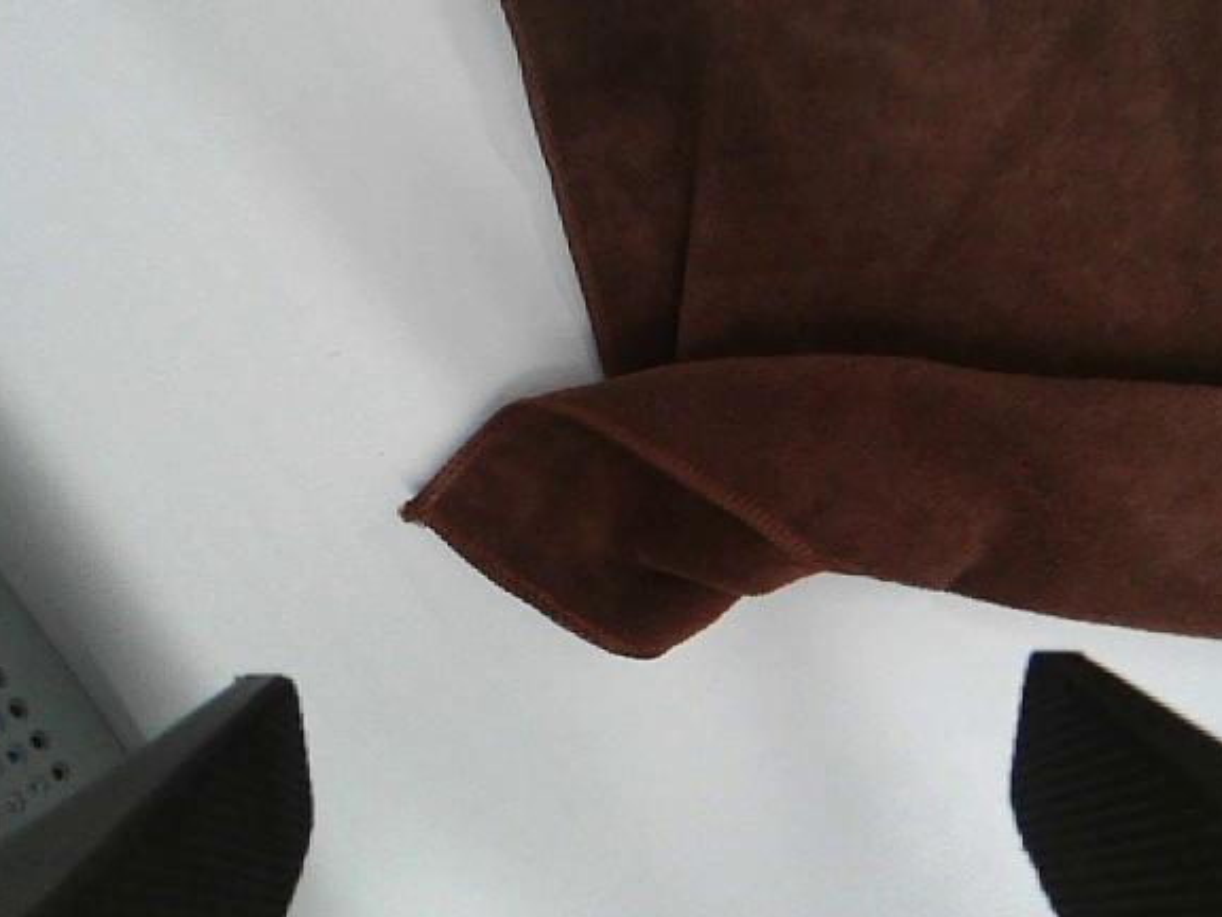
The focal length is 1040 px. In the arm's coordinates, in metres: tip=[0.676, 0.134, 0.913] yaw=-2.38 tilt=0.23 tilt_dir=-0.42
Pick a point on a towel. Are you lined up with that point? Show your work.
Towel: pixel (675, 529)
Where the gripper would land: (692, 495)
Offset right in the picture ≈ -0.005 m
Offset up in the picture ≈ -0.012 m
Picture right, in the arm's axes = (cos(yaw), sin(yaw)) = (cos(-2.38), sin(-2.38)) = (-0.724, -0.690)
Picture up, in the arm's axes = (-sin(yaw), cos(yaw)) = (0.690, -0.724)
Move = offset right × picture right + offset up × picture up = -0.005 × (-0.724, -0.690) + (-0.012) × (0.690, -0.724) = (-0.005, 0.012) m
Target = tip + move = (0.676, 0.134) + (-0.005, 0.012) = (0.671, 0.146) m
Distance to move = √((-0.005)² + 0.012²) = 0.013 m
Lined up (within 0.02 m)? 0.013 < 0.02, so yes
